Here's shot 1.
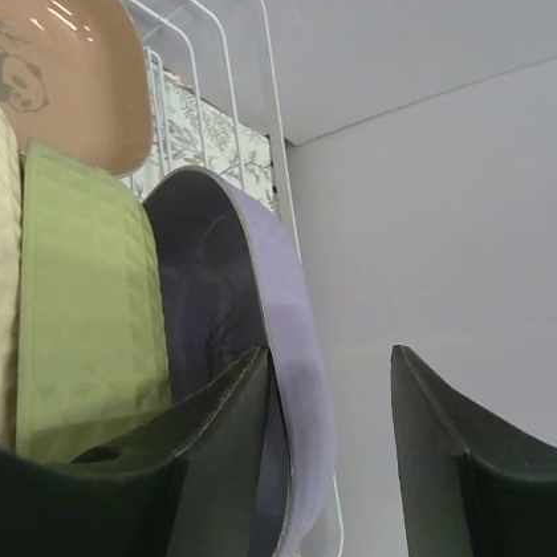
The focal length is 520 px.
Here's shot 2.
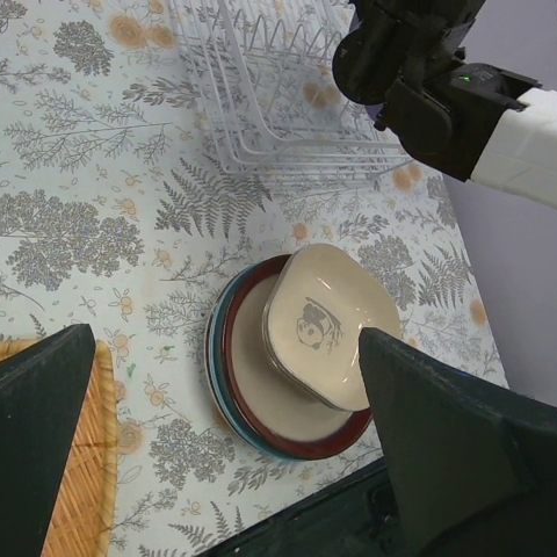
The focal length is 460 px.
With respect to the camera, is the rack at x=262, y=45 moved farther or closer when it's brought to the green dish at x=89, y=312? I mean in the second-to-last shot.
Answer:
Closer.
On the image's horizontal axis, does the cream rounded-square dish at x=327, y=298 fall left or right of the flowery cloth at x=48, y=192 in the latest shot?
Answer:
Right.
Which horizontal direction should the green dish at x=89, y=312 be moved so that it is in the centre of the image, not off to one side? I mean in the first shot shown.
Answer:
Right.
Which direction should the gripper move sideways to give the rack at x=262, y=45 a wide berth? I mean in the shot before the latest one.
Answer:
Right.
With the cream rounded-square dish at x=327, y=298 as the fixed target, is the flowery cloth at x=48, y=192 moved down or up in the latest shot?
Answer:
Down.
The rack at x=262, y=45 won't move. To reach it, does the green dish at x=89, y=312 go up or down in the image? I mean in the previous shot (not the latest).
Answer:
Up.
